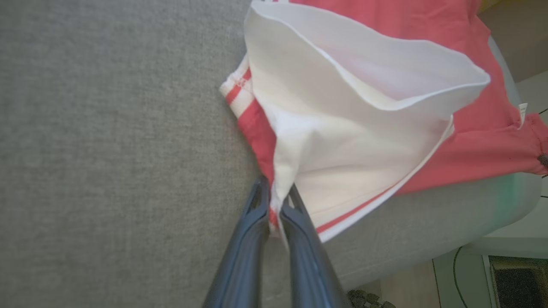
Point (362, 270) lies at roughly 148 mm from the camera.
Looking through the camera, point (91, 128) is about 78 mm away.
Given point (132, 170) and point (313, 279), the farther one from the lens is point (132, 170).
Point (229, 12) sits 109 mm from the camera.
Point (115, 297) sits 80 mm from the camera.
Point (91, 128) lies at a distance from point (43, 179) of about 24 mm.
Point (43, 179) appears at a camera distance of 71 mm.
